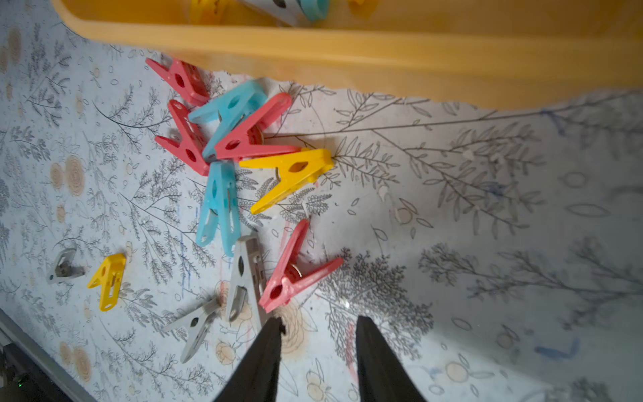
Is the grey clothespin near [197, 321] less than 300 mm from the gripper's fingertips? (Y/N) Y
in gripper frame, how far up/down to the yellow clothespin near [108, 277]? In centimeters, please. Down: 6.0 cm
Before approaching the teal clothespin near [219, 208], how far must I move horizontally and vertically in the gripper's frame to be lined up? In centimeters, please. Left: 6.4 cm, up: 2.0 cm
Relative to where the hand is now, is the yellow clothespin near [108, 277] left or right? Left
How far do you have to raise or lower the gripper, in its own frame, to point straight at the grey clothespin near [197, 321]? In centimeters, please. Down: 6.1 cm
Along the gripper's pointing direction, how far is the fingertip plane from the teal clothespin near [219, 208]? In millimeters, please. 63 mm
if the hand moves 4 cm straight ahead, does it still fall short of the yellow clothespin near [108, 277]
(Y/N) Y
